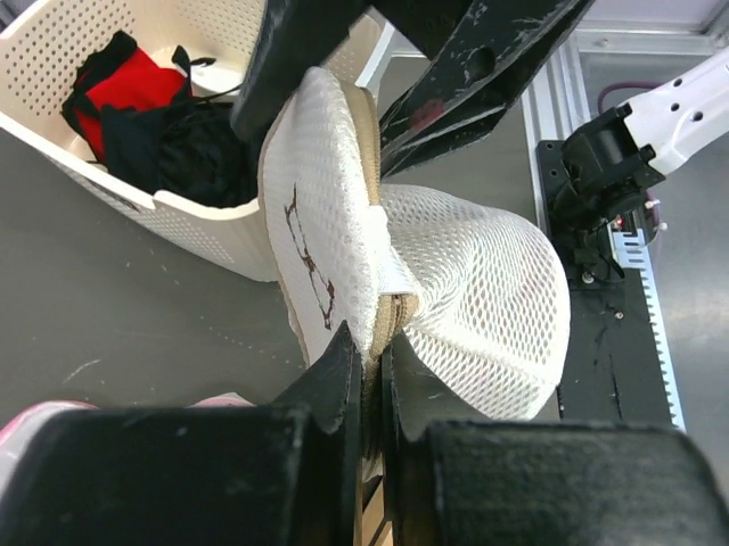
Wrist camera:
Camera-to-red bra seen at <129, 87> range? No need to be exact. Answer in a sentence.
The red bra seen at <129, 87> sits 20 inches from the camera.
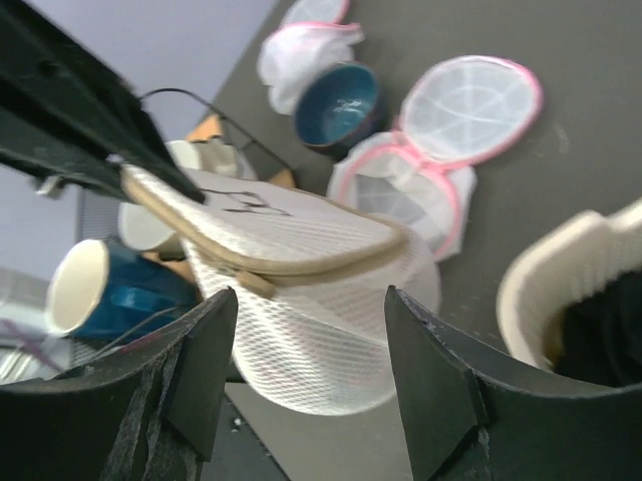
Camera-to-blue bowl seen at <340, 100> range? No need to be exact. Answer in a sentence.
The blue bowl seen at <340, 100> sits 24 inches from the camera.
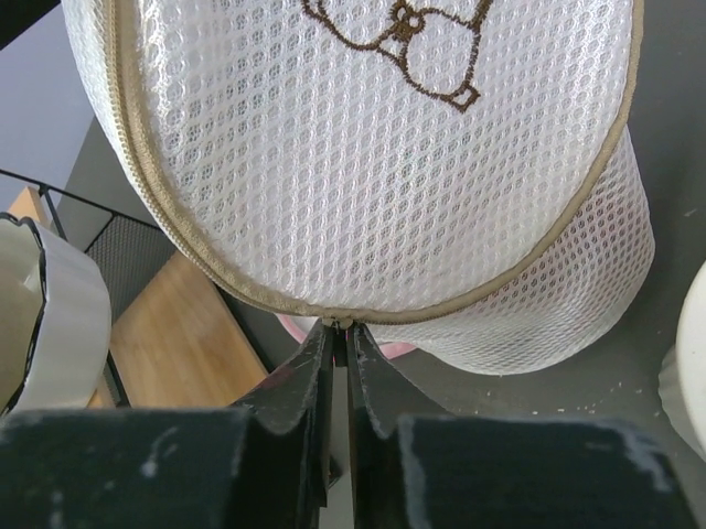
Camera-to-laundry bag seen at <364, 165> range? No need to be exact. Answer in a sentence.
The laundry bag seen at <364, 165> sits 4 inches from the camera.
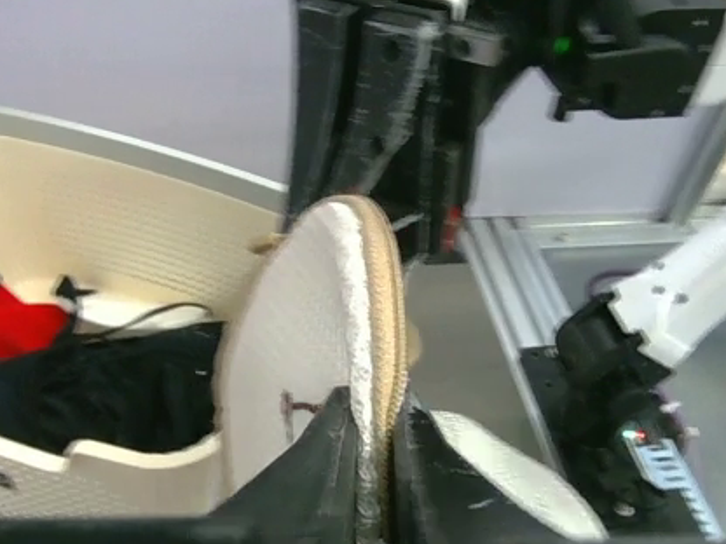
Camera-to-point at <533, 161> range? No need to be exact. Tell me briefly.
The point at <533, 161> sits 32 inches from the camera.
